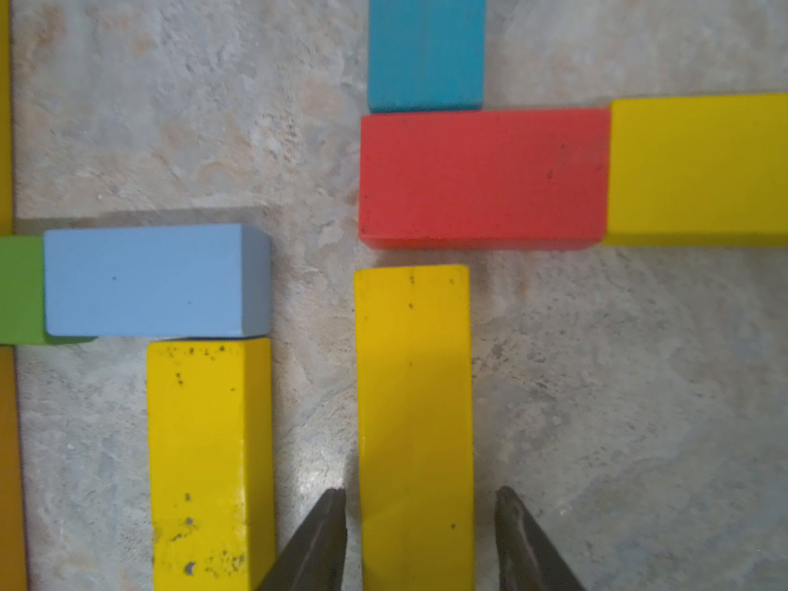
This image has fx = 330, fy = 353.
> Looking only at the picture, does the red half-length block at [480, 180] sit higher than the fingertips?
yes
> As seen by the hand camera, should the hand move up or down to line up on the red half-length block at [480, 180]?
up
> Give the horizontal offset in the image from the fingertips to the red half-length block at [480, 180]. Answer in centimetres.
1.5 cm to the right
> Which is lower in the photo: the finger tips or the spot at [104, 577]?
the spot at [104, 577]
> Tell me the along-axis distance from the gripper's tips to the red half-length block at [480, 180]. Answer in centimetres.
~2.6 cm
